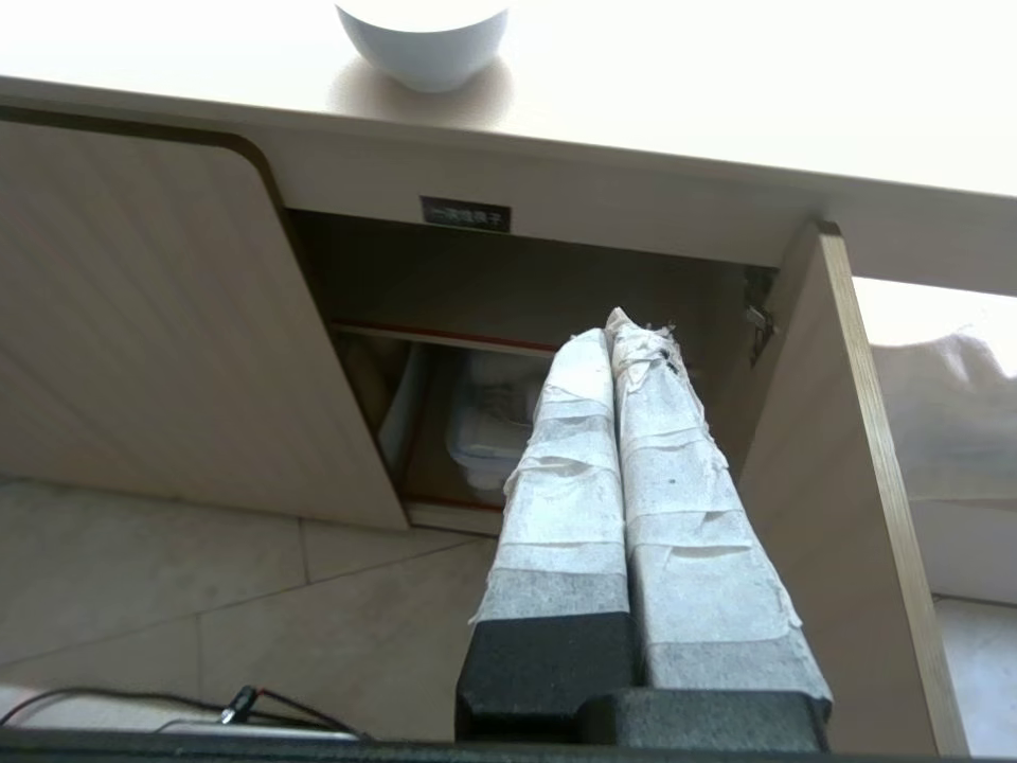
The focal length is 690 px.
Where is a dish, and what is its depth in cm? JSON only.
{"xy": [426, 37], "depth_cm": 38.2}
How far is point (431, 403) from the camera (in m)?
1.249
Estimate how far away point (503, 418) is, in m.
1.051
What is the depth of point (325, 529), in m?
1.246
